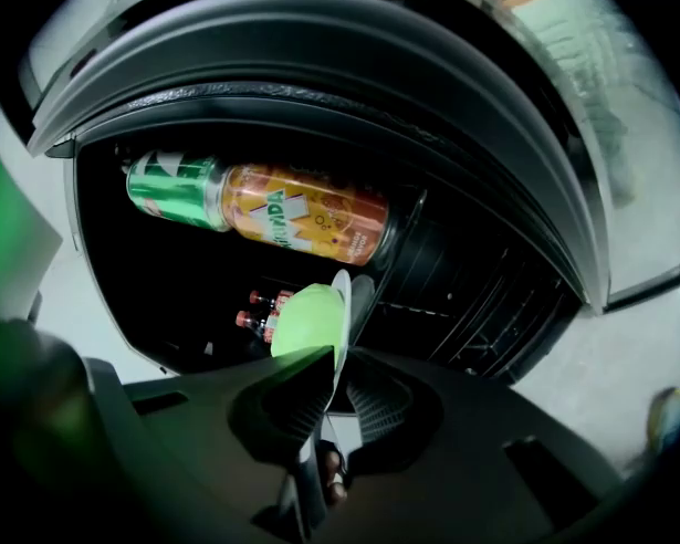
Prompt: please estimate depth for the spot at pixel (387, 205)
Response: roughly 4.0 inches

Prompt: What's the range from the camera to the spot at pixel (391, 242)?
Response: roughly 4.3 inches

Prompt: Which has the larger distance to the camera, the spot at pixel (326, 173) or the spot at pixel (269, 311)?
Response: the spot at pixel (269, 311)

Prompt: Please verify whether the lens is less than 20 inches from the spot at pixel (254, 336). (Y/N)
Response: Y

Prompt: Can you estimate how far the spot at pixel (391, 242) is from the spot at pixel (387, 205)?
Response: roughly 1.0 inches

